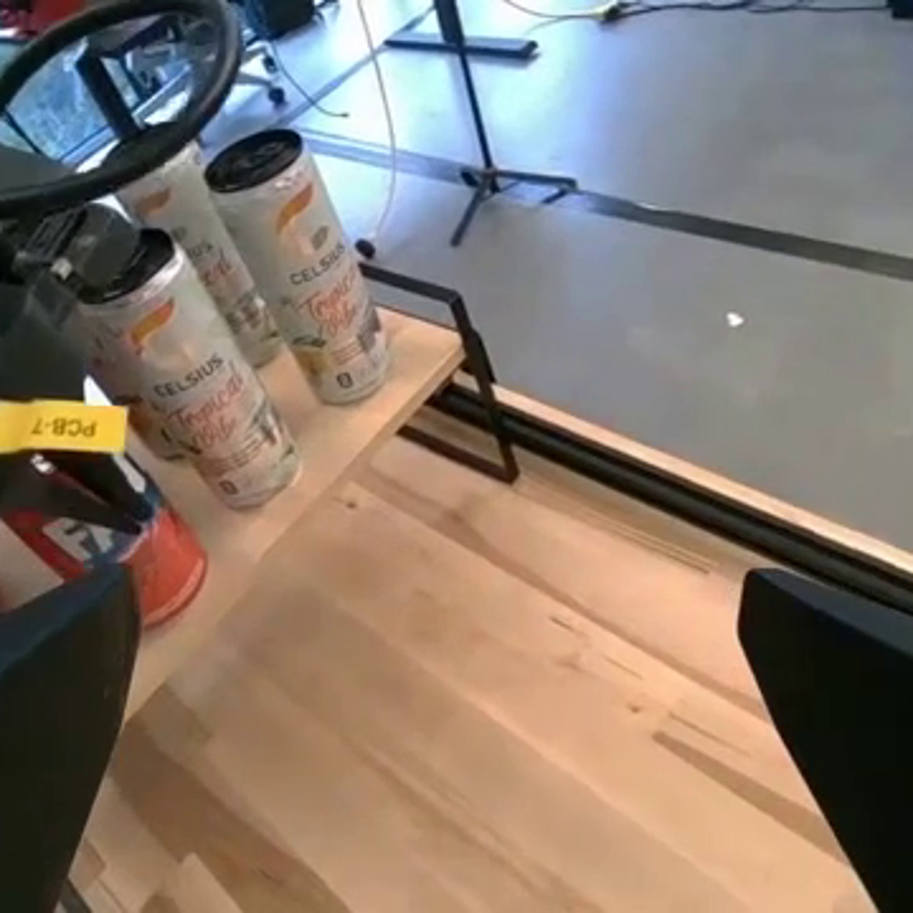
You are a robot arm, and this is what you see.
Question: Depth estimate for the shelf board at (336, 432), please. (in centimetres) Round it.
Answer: approximately 50 centimetres

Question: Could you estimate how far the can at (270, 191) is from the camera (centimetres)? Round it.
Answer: approximately 41 centimetres

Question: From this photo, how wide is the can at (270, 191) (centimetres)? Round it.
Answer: approximately 5 centimetres

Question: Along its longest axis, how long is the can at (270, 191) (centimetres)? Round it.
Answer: approximately 16 centimetres

